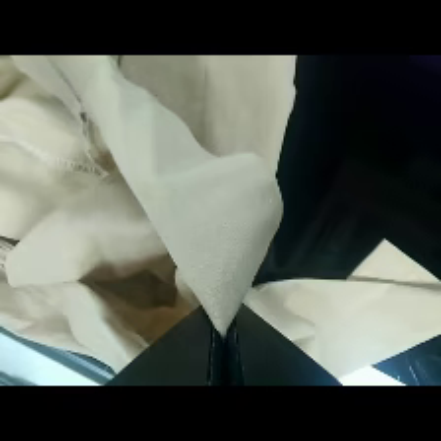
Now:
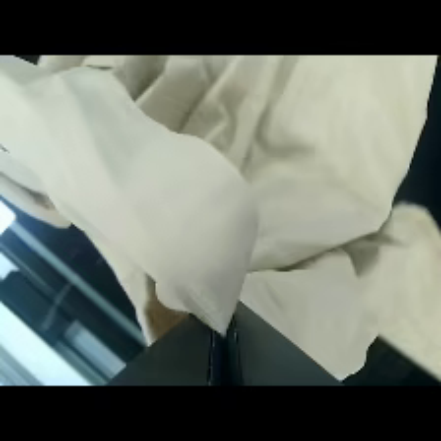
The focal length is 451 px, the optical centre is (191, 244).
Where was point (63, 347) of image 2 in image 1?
out of view
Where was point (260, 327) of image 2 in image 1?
on the gripper
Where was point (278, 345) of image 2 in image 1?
on the gripper
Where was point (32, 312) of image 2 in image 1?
out of view
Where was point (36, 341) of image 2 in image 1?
out of view
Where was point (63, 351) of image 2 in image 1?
out of view
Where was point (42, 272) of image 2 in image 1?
out of view
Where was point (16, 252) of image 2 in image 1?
out of view
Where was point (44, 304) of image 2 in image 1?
out of view
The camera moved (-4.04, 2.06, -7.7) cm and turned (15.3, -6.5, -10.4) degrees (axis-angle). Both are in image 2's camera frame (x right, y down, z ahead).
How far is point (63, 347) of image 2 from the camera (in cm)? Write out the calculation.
Same point in image 1: out of view, so can't triangulate
Estimated depth ~ 53.7 cm
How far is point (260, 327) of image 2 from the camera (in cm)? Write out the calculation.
Same point in image 1: it moves with the camera, so can't triangulate
Estimated depth ~ 14.1 cm
